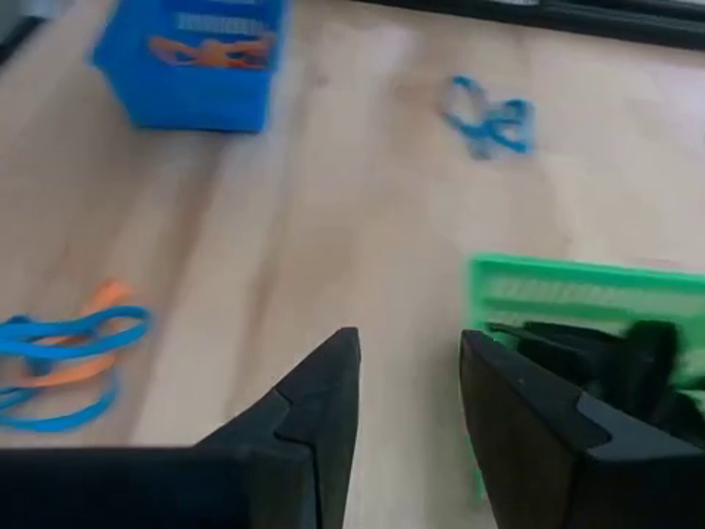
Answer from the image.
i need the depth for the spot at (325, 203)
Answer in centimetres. Approx. 31.3 centimetres.
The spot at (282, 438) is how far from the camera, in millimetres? Approx. 59 millimetres.
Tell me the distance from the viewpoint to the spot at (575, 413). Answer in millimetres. Approx. 67 millimetres.
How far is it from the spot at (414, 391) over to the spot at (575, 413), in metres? Approx. 0.179 metres.
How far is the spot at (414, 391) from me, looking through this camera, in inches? Approx. 9.5 inches.
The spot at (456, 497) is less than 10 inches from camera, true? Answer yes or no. Yes.
